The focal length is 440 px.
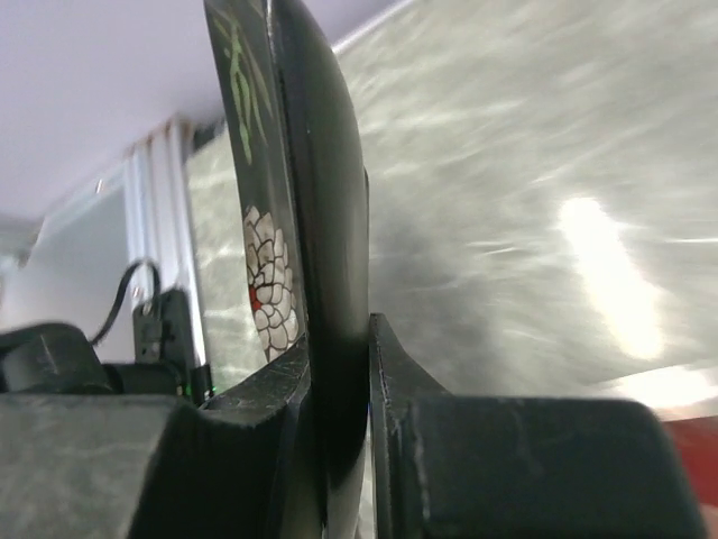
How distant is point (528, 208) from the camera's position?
0.945 ft

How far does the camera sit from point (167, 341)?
1.349 ft

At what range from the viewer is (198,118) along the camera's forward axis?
1.628ft

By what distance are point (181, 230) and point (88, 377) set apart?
18.7cm

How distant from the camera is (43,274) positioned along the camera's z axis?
555 millimetres

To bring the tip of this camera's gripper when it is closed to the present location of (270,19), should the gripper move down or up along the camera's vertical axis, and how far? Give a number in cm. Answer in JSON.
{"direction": "up", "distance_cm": 6.2}

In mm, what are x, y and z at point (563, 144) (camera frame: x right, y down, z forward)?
(128, -80, 285)

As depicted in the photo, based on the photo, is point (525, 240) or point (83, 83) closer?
point (525, 240)

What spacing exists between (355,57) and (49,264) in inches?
18.17

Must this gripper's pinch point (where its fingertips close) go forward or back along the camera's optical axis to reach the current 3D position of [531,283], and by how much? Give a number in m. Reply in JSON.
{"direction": "forward", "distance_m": 0.128}

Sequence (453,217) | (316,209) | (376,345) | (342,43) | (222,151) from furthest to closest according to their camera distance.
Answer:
(222,151) → (342,43) → (453,217) → (376,345) → (316,209)

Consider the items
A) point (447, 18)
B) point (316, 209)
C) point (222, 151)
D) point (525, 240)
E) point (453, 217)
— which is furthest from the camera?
point (222, 151)

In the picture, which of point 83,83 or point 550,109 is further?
point 83,83

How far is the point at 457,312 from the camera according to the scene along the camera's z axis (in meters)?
0.296

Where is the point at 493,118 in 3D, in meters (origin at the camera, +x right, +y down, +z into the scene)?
(0.089, -0.106, 0.312)

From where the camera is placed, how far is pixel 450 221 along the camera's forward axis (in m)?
0.312

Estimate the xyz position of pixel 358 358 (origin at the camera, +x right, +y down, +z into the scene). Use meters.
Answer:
(-0.002, 0.022, 0.105)

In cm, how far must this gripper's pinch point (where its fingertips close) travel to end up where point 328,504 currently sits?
6.0

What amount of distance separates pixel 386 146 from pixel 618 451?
337mm

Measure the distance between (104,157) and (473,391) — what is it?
1.611 ft

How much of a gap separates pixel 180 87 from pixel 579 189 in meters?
0.396

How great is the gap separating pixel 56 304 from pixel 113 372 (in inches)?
10.22

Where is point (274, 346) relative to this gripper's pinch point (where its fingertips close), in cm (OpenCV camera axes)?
(-3.2, 1.3, 2.6)

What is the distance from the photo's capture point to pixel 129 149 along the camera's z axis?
0.514 m

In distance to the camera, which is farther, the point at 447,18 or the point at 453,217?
the point at 447,18

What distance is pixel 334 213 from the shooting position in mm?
91

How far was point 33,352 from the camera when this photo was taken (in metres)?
0.290
